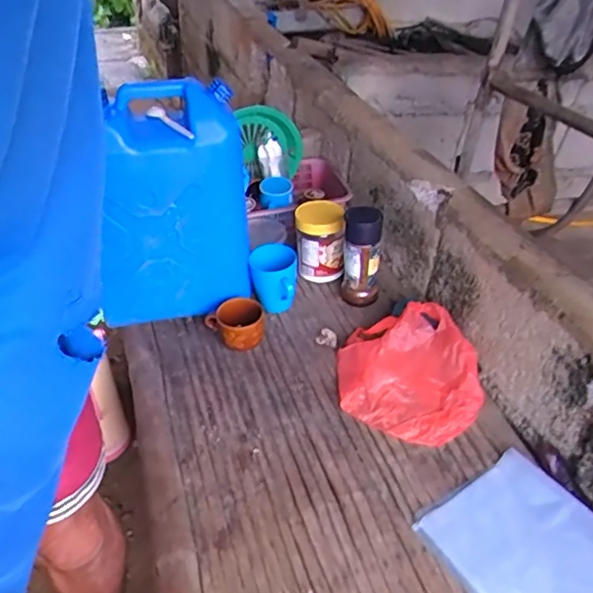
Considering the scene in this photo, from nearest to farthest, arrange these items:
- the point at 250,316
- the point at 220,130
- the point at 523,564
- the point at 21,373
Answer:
1. the point at 21,373
2. the point at 523,564
3. the point at 220,130
4. the point at 250,316

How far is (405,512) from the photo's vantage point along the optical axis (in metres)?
0.761

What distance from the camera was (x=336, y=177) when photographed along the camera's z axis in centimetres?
133.3

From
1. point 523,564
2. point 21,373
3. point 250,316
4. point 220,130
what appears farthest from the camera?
point 250,316

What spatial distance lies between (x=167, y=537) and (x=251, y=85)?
1.667 meters

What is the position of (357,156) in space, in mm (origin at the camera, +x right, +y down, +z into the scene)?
(139, -316, 1276)

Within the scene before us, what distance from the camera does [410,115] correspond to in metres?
1.668

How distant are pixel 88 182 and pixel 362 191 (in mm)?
1008

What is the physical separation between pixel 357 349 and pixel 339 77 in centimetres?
85.7

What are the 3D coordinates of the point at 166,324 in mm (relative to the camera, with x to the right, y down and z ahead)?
(-243, 52, 1054)

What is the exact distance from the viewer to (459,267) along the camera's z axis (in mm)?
972

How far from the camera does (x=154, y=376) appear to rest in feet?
3.139

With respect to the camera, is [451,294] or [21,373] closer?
[21,373]

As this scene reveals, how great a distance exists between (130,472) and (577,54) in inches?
48.59

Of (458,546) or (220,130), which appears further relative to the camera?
(220,130)

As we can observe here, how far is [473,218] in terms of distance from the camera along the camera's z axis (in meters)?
1.019

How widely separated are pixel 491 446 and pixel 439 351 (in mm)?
165

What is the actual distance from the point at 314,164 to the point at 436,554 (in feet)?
3.154

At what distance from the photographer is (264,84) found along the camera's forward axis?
1907mm

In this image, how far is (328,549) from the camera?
722 millimetres

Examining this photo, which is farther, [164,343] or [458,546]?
[164,343]

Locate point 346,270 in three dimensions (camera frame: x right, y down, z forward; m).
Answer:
(0.095, -0.050, 1.061)

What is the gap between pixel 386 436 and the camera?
2.792 feet
